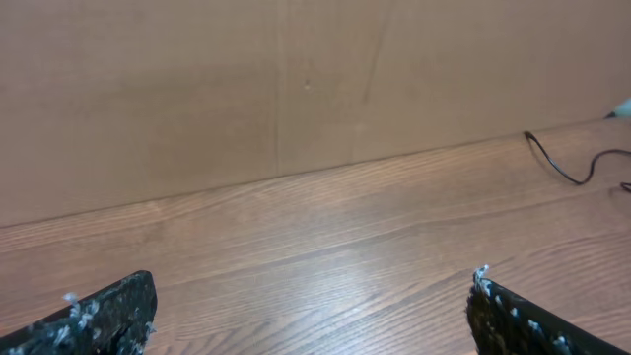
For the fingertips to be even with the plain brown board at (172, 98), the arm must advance thirty-six centimetres.
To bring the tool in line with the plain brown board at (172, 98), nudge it left.
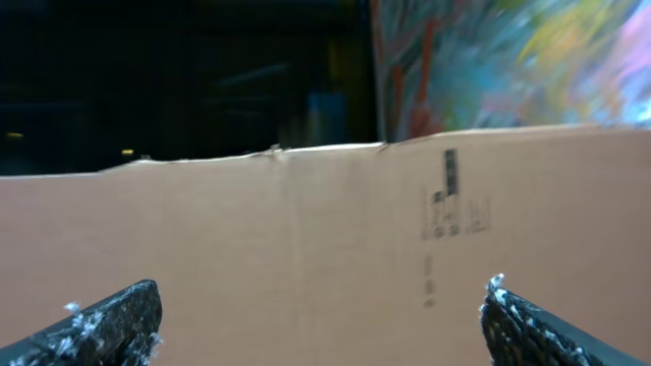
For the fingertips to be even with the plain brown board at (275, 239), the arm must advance twenty-eight centimetres.
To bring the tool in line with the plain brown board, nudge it left.
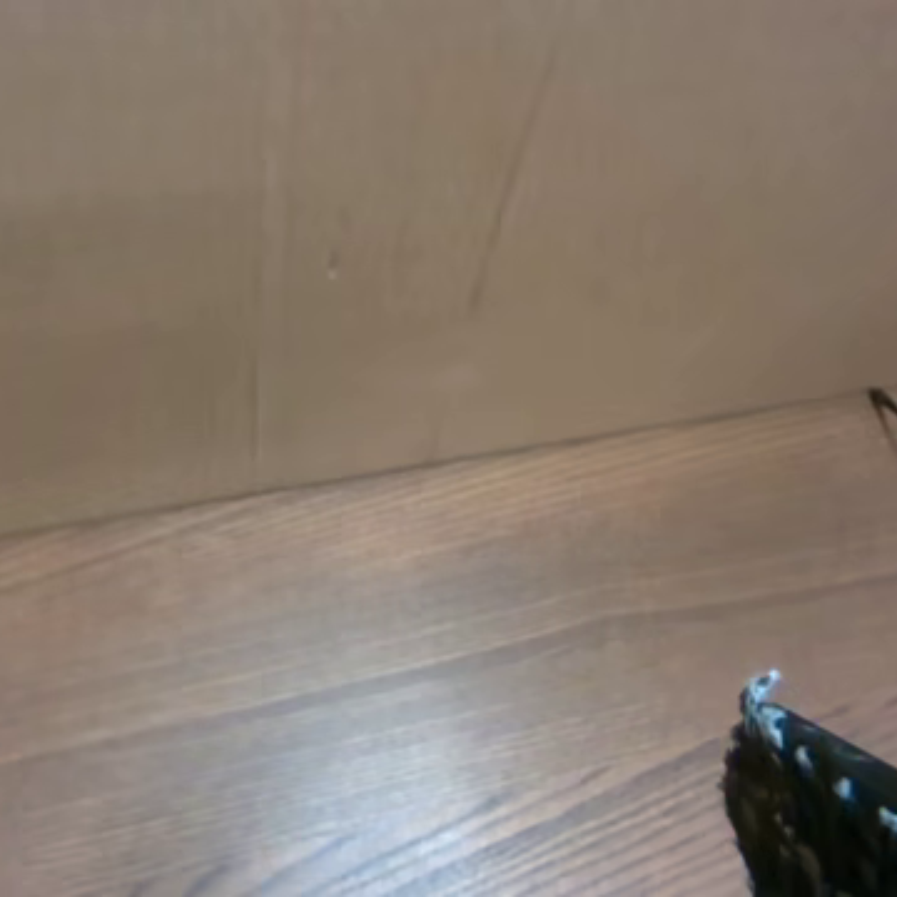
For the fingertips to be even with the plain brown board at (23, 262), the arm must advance thirty-five centimetres.
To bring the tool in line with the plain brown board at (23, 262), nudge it left.
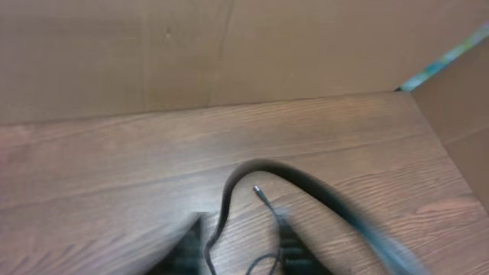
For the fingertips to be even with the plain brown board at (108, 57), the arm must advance thirty-six centimetres.
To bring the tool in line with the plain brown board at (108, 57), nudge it left.
